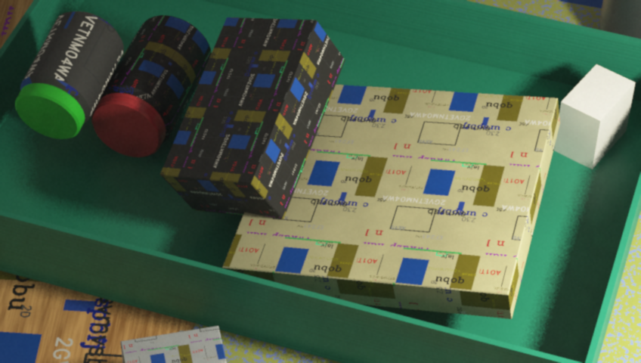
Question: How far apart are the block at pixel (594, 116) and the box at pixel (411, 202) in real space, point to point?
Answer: 0.21 meters

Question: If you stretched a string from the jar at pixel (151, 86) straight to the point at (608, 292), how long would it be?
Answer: 0.46 meters

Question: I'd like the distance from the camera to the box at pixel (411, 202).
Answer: 1.52 meters

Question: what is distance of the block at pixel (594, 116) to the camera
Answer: 1.61 meters

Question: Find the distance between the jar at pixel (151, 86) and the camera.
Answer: 1.62 meters

